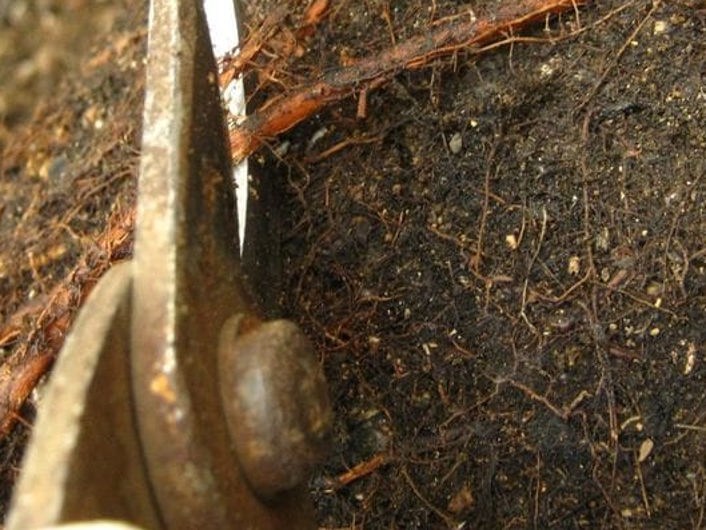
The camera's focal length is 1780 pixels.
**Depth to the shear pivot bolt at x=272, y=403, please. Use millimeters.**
Approximately 162 mm

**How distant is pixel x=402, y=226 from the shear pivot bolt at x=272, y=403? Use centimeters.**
Approximately 4.2 cm

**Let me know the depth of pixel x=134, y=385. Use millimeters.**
Approximately 158 mm

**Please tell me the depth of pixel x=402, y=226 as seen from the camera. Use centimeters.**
Approximately 19.9 cm

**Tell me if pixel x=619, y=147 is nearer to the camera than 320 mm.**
Yes

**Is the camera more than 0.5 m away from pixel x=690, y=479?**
No

